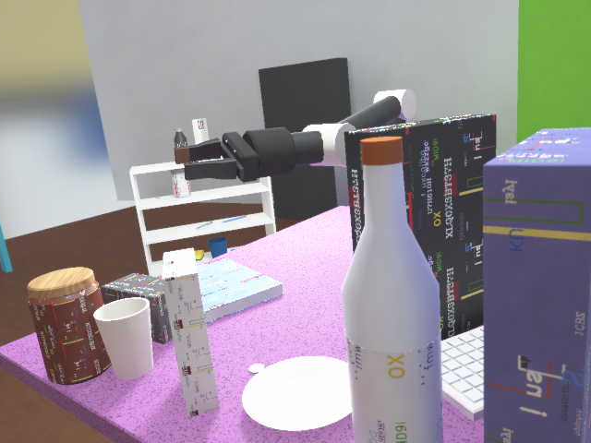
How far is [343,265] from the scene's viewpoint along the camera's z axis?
38.00 inches

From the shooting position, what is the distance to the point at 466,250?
24.70 inches

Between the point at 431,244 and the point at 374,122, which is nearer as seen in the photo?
the point at 431,244

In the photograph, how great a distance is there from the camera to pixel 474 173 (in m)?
0.61

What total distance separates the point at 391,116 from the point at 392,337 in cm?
64.9

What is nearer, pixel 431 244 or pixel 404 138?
pixel 404 138

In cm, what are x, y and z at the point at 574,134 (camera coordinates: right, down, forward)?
(21.2, -6.6, 35.5)

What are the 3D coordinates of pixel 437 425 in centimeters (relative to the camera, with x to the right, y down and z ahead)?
(11.2, 16.1, 37.5)

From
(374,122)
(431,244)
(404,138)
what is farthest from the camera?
(374,122)

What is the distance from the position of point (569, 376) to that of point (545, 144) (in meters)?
0.15

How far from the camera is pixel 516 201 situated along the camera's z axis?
262 millimetres

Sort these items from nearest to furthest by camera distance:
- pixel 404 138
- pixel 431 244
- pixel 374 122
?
1. pixel 404 138
2. pixel 431 244
3. pixel 374 122

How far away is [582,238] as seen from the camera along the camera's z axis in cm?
24.7

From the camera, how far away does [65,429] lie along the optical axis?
1658 mm

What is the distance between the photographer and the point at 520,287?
0.27 m

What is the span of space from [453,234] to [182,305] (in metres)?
0.34

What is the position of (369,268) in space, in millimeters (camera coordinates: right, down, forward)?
(54, 34, 348)

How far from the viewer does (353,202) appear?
0.59 meters

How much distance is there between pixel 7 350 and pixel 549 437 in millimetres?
767

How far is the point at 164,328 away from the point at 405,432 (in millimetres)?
453

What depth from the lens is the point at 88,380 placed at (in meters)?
0.65

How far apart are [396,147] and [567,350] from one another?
0.17m
